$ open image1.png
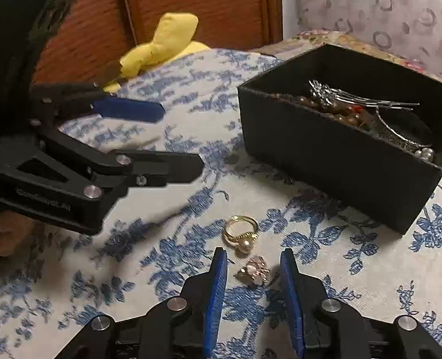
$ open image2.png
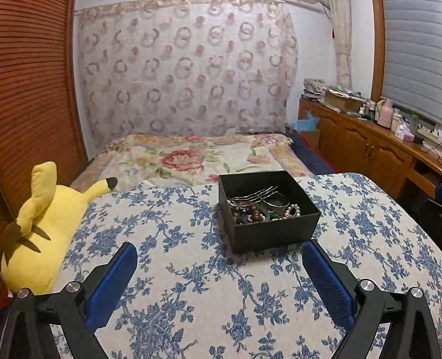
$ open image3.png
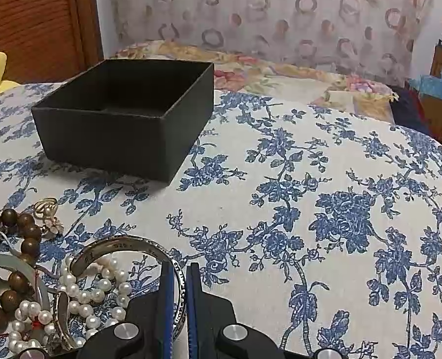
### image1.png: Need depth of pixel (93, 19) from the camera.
63.4 cm.

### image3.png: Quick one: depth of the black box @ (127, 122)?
20.0 cm.

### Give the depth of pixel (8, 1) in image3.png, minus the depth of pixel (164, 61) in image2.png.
-99.7 cm.

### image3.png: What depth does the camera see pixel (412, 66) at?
169.8 cm.

